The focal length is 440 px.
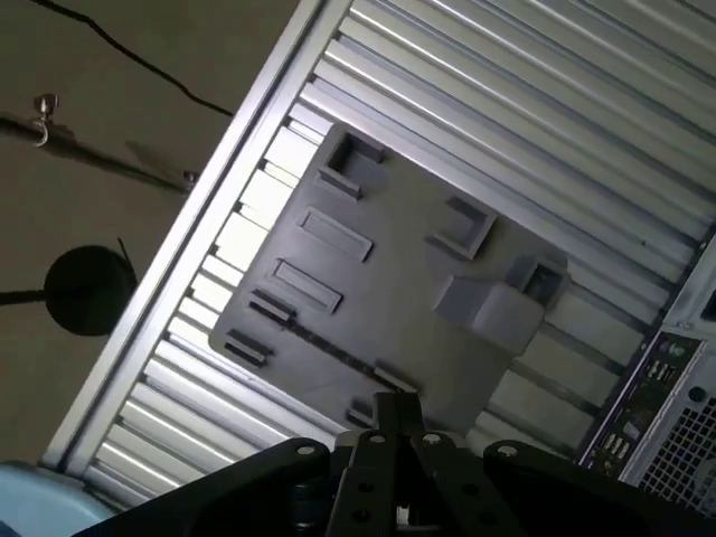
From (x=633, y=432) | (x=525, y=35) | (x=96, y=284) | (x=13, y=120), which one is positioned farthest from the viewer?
(x=96, y=284)

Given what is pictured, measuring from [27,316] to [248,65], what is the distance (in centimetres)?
88.5

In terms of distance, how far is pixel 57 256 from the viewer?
116.1 cm

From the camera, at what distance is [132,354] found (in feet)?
1.166

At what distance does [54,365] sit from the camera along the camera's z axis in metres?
1.168

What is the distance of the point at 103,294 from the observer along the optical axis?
3.709ft

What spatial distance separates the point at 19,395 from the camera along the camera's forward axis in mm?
1174

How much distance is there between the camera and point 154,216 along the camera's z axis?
1.154m

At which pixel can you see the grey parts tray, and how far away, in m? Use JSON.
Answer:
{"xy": [414, 281], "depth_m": 0.346}

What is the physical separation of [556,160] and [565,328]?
13.5 centimetres

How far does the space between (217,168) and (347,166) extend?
10.4cm

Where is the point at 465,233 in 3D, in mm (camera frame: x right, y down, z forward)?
(84, -31, 346)

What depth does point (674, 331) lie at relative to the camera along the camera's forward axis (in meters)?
0.332

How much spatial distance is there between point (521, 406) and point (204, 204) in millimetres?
304

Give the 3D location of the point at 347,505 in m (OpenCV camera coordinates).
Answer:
(-0.002, 0.045, 0.086)

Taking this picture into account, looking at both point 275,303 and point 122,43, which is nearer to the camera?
point 275,303

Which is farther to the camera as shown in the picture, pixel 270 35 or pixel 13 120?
pixel 270 35

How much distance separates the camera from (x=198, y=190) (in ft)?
1.153
